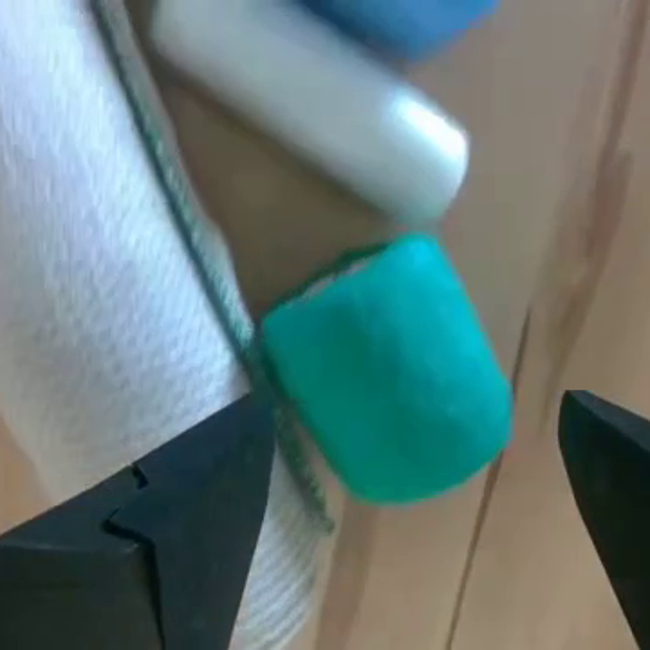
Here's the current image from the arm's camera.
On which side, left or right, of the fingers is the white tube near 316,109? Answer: left
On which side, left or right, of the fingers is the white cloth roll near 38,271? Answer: left
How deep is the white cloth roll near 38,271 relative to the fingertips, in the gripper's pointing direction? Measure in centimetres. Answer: 0.9 centimetres along the approach axis.
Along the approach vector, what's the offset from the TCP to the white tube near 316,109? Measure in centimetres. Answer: Estimated 4.8 centimetres.
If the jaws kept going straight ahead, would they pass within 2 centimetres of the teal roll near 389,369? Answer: yes
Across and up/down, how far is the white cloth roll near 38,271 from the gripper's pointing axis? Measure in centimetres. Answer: Shift 7.4 centimetres to the left and 2.7 centimetres up.
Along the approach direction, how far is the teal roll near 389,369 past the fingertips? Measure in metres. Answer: Roughly 0.017 metres.
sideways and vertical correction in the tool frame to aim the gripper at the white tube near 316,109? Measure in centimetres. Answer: To center the white tube near 316,109 on the tool axis, the gripper moves 2.5 centimetres to the left and 5.5 centimetres up.
